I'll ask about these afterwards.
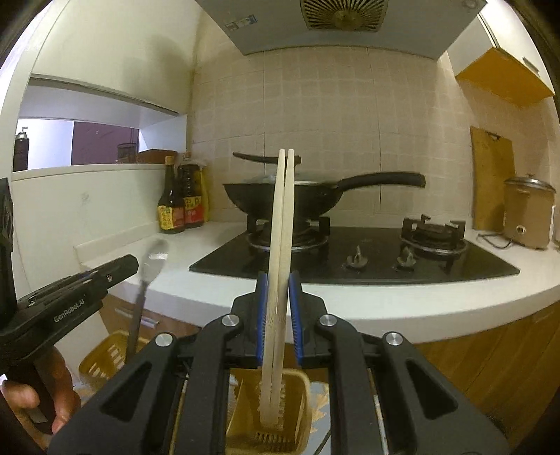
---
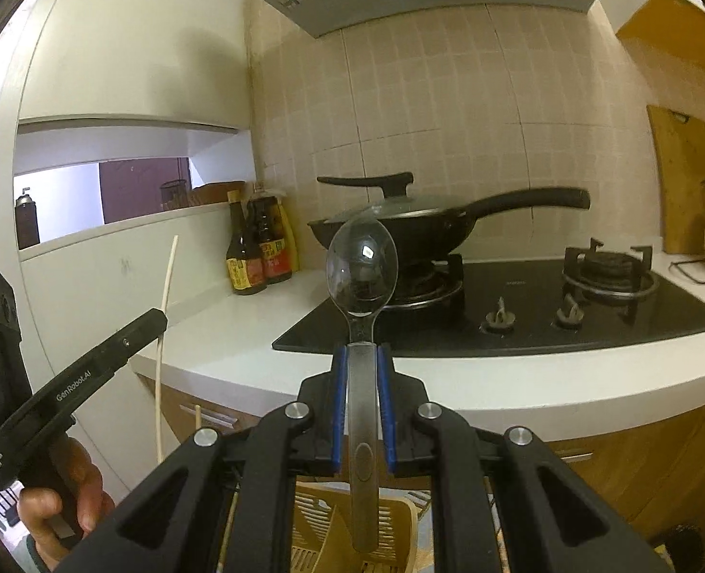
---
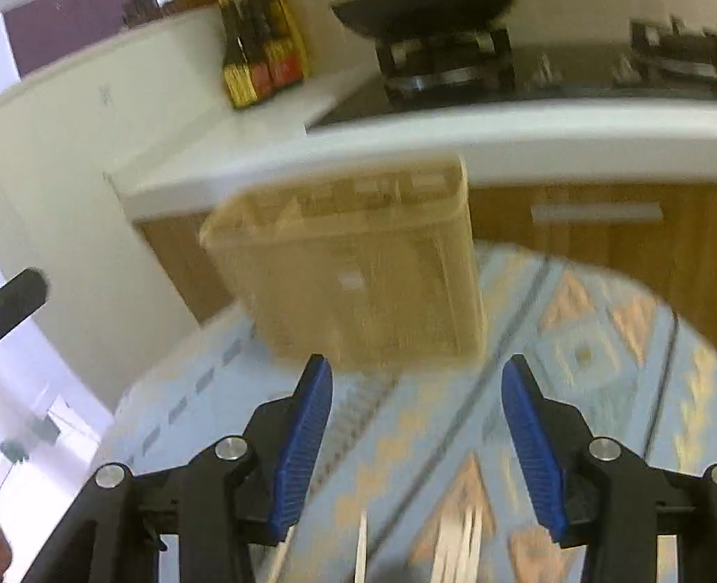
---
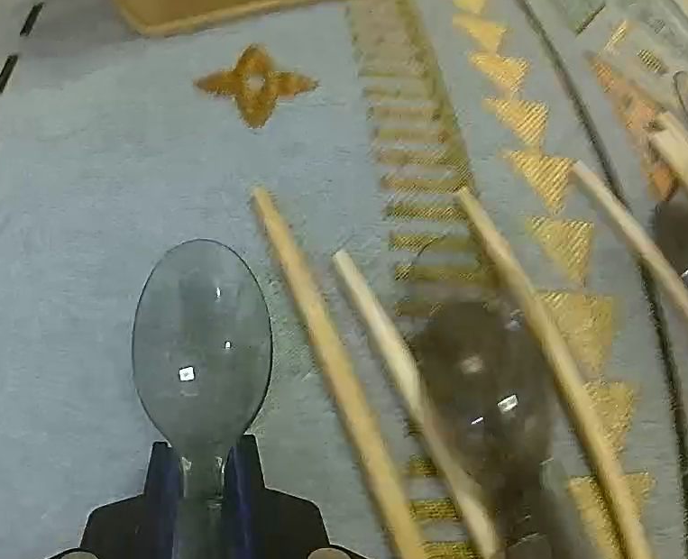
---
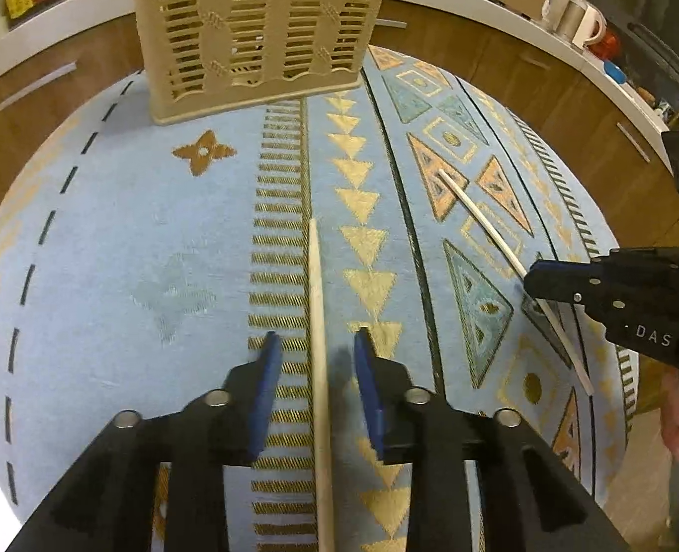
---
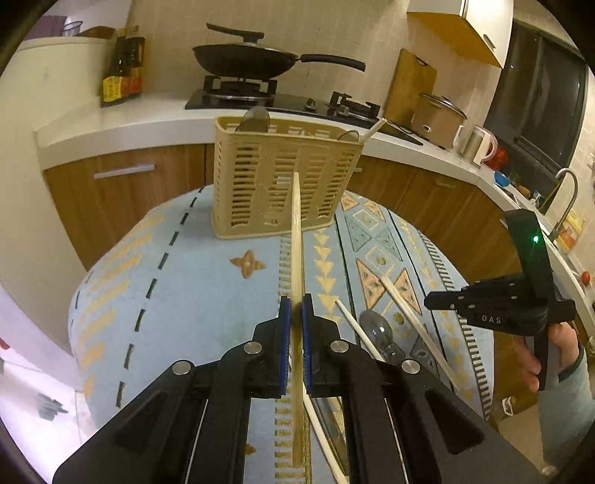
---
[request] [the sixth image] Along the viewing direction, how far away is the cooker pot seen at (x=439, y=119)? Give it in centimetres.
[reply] 80.4 cm or so.
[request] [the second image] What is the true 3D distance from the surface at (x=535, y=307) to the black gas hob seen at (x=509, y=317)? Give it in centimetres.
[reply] Around 8.6 cm, point to point.
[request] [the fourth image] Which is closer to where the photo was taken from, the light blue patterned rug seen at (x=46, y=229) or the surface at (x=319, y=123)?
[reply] That's the light blue patterned rug seen at (x=46, y=229).
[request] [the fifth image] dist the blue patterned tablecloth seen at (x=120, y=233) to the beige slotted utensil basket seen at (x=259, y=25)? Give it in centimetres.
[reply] That's roughly 16.2 cm.
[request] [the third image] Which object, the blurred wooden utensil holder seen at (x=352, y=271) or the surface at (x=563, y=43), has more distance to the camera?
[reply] The surface at (x=563, y=43) is deeper.
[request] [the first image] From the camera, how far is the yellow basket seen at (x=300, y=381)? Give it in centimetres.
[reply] Roughly 12.7 cm.
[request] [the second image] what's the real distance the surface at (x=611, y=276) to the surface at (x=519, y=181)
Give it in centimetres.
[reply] About 38.4 cm, straight-line.
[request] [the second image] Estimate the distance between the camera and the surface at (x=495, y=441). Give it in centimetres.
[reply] The surface at (x=495, y=441) sits about 6.4 cm away.
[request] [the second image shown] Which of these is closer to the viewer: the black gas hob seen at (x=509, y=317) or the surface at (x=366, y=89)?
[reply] Pretty sure it's the black gas hob seen at (x=509, y=317).
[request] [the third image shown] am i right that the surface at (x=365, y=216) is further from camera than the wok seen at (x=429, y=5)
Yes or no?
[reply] No
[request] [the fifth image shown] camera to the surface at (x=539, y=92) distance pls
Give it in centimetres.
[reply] The depth is 60.9 cm.
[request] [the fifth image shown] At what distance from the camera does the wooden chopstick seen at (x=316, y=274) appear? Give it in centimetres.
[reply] About 15.1 cm from the camera.
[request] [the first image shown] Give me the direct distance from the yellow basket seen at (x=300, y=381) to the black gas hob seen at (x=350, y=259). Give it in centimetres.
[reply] Roughly 28.5 cm.
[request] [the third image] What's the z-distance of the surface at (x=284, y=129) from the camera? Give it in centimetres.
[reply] I'd estimate 60.0 cm.
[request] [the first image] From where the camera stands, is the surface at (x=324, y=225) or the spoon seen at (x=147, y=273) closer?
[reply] The spoon seen at (x=147, y=273), it seems.
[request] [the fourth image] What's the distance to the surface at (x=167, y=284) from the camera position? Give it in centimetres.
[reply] 14.5 cm, roughly.
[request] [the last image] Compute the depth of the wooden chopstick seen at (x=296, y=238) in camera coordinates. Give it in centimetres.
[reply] That's 16.3 cm.
